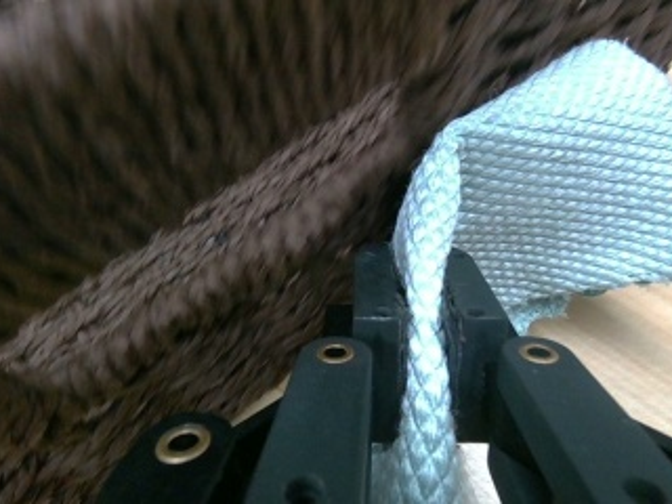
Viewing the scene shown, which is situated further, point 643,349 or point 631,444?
point 643,349

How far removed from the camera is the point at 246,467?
6.2cm

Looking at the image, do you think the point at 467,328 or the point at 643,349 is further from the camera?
the point at 643,349

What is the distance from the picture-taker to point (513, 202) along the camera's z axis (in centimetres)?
10.2

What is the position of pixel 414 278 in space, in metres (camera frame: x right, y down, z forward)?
(0.015, 0.005, 0.088)

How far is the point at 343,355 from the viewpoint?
72 millimetres

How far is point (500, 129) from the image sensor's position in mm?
91

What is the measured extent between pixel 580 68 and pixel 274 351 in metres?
0.11

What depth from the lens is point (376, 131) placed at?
0.329 feet

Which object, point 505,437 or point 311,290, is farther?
point 311,290

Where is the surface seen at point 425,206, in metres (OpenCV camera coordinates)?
(0.018, -0.009, 0.090)

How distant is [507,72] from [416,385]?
0.07 m

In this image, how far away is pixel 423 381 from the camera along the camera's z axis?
0.255 ft

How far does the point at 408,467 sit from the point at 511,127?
0.223 feet

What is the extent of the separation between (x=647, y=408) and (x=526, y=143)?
9.2cm

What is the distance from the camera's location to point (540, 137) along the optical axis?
91 millimetres

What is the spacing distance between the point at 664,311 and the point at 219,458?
0.14 metres

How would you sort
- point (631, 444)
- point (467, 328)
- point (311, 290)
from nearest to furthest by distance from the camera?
point (631, 444) → point (467, 328) → point (311, 290)

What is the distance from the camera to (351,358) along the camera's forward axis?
0.07m

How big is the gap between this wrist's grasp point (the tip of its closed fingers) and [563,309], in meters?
0.06

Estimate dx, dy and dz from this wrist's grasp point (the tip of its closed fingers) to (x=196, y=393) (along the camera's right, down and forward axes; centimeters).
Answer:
(-5.4, 3.2, 1.4)

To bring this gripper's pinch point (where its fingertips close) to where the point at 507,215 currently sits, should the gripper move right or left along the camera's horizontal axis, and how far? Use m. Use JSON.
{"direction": "right", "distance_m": 0.023}

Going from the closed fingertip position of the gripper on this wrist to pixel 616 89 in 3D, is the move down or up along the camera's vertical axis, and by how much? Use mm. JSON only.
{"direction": "up", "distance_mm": 40}

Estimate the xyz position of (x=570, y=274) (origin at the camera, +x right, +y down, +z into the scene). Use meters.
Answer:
(0.061, 0.006, 0.114)

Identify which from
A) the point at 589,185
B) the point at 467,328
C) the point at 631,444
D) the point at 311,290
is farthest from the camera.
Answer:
the point at 311,290

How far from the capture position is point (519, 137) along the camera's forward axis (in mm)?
92
